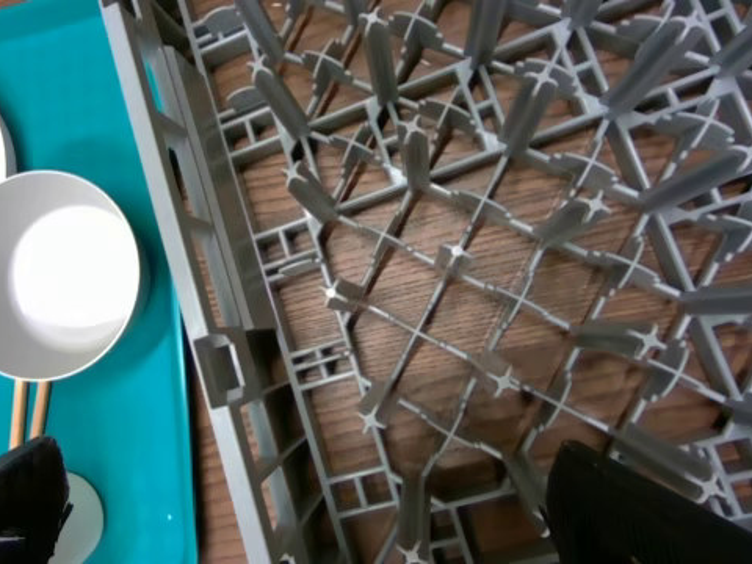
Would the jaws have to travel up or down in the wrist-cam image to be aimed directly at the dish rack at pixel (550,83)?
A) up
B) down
A
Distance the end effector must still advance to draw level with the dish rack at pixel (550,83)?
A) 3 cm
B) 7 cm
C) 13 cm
C
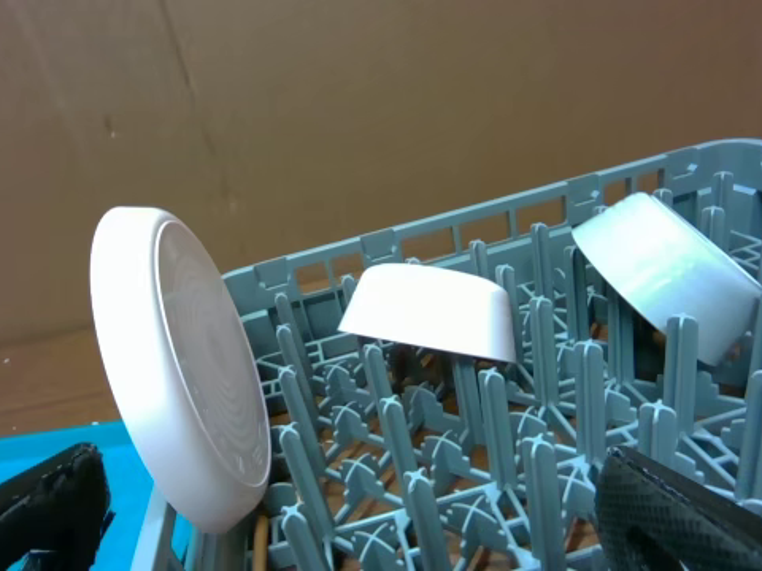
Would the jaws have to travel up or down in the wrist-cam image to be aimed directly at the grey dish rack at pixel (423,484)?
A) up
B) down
B
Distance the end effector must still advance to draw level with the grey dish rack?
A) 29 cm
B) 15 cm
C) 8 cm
C
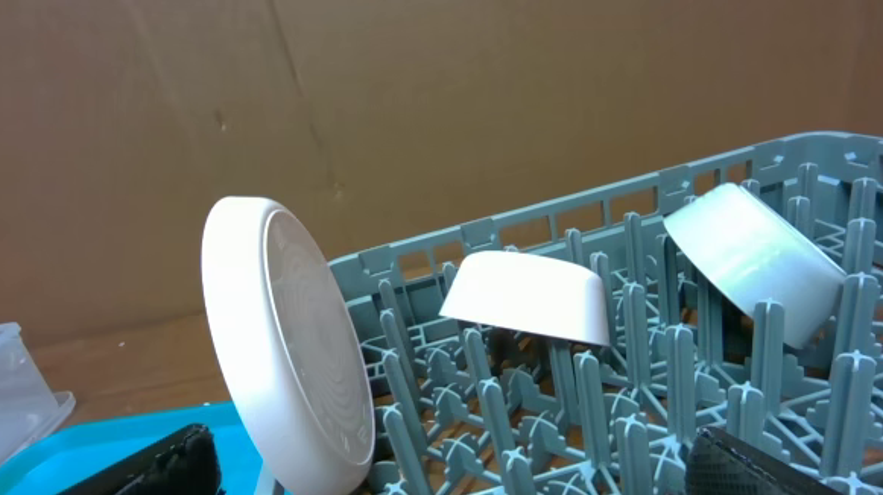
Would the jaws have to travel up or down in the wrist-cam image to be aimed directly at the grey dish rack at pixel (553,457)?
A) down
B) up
A
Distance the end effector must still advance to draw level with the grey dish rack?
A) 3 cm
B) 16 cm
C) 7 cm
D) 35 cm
B
